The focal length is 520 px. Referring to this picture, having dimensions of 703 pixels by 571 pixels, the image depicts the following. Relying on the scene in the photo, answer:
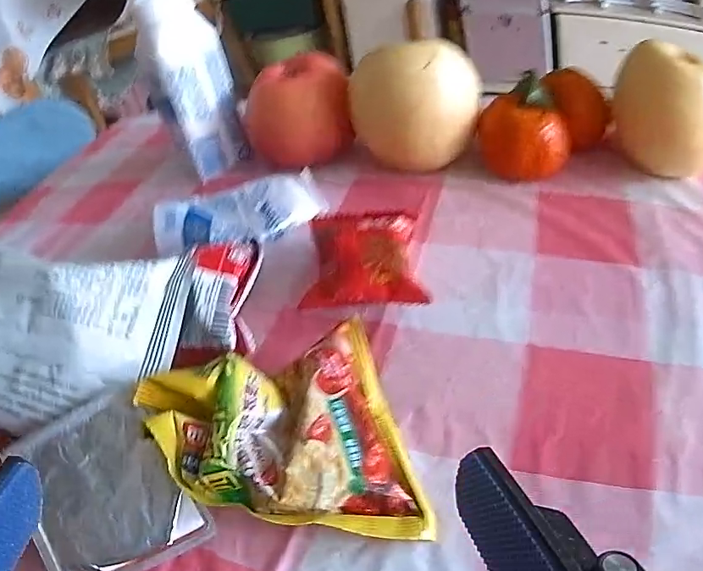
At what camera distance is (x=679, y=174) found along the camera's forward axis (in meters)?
0.259

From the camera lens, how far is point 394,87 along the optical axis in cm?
27.0

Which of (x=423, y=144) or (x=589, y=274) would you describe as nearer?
(x=589, y=274)

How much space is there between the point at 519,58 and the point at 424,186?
1.055 m

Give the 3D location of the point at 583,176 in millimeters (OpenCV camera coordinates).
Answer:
(139, -64, 281)

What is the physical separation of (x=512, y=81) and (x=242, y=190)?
111.9 cm

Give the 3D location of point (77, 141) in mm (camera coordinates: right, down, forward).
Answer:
(-394, -220, 667)

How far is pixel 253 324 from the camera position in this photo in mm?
232

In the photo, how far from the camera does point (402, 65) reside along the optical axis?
0.872ft

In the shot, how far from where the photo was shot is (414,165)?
297 mm

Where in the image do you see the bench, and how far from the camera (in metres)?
(679, 353), 0.182 metres

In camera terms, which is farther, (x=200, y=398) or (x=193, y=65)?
(x=193, y=65)

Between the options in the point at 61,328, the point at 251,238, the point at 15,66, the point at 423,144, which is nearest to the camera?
the point at 61,328

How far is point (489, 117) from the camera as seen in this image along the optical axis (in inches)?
10.77

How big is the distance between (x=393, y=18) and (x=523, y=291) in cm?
120.3

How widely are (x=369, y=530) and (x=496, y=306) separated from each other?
11.4 cm

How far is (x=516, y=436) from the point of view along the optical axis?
0.561ft

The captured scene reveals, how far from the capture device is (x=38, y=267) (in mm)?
191

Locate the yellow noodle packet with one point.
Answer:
(298, 438)
